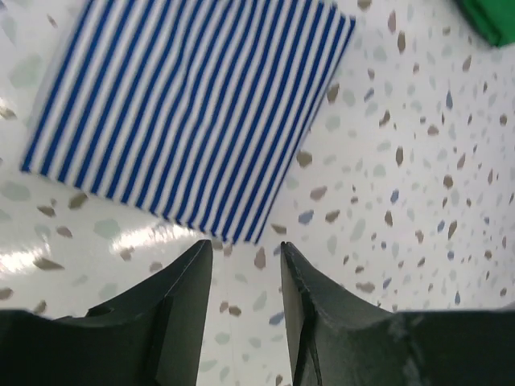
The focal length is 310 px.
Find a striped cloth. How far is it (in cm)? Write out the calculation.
Pixel: (178, 108)
Endpoints: (63, 48), (305, 132)
Size in the image = sqrt((305 - 63)^2 + (132 - 48)^2) = 256 px
Physical size ≈ 19.0 cm
Distance from the camera = focal length * physical size / size in the image = 310 * 19.0 / 256 = 23.0 cm
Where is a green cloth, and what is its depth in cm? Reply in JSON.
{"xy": [492, 16], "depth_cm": 34.5}
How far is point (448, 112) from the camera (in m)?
0.376
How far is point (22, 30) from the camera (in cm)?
18.8
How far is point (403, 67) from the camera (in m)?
0.333
